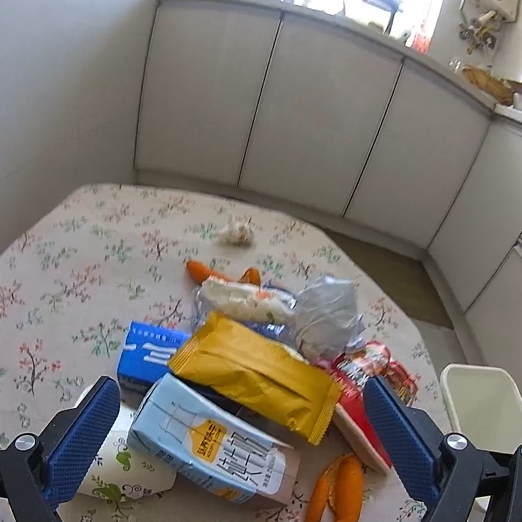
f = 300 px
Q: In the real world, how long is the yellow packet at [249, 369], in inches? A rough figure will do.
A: 5 in
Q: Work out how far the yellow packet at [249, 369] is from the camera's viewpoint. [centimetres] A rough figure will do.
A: 22 cm
